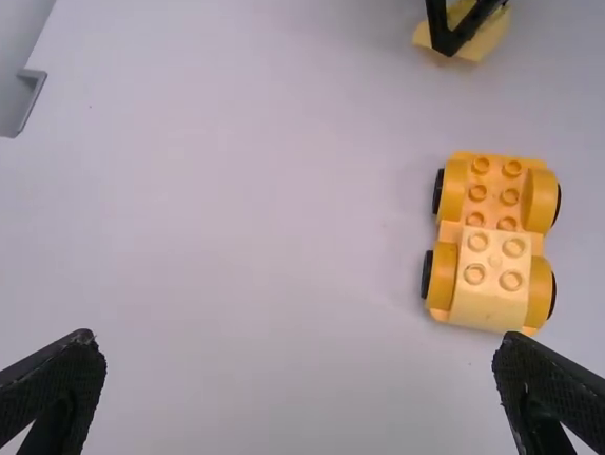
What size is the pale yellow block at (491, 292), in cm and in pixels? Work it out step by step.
True size ≈ 4.9 cm
Edges: (486, 330), (500, 231)
Size in pixels = sqrt((500 - 486)^2 + (330 - 231)^2) = 100 px
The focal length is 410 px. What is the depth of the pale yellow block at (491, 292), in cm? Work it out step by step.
Distance from the camera = focal length * true size / size in pixels = 410 * 4.9 / 100 = 20.1 cm
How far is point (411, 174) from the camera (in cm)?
25.7
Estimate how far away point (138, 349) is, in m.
0.266
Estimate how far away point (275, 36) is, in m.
0.313
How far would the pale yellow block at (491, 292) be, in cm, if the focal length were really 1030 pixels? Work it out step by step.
Distance from the camera = focal length * true size / size in pixels = 1030 * 4.9 / 100 = 50.5 cm
